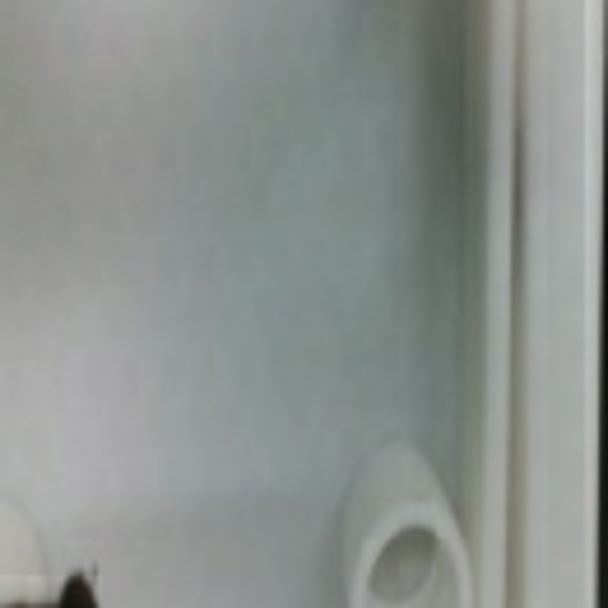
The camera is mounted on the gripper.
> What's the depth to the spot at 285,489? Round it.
About 0.21 m
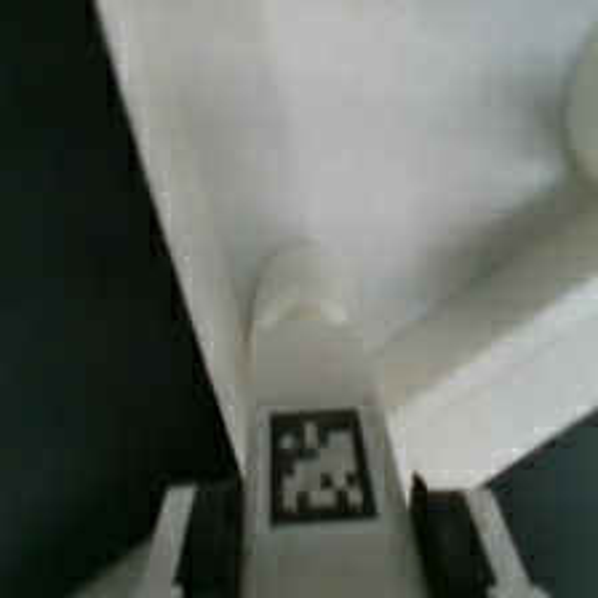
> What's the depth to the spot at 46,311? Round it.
About 0.15 m
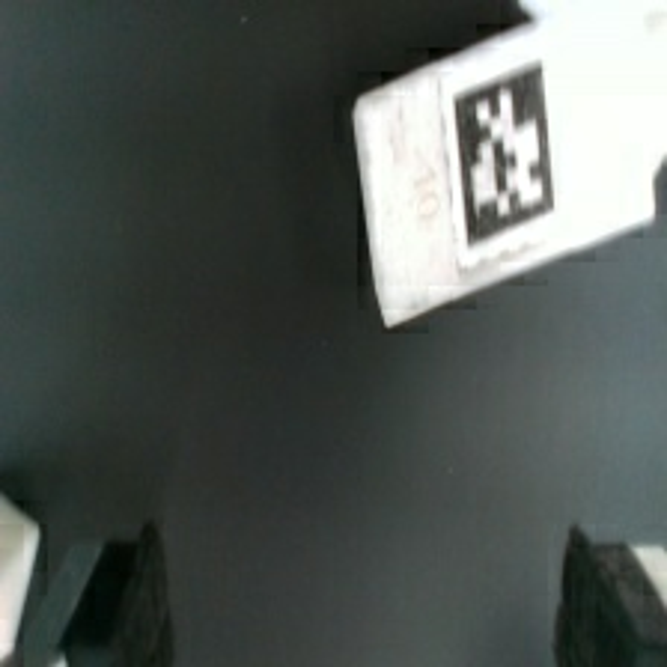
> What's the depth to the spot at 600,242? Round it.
About 0.14 m
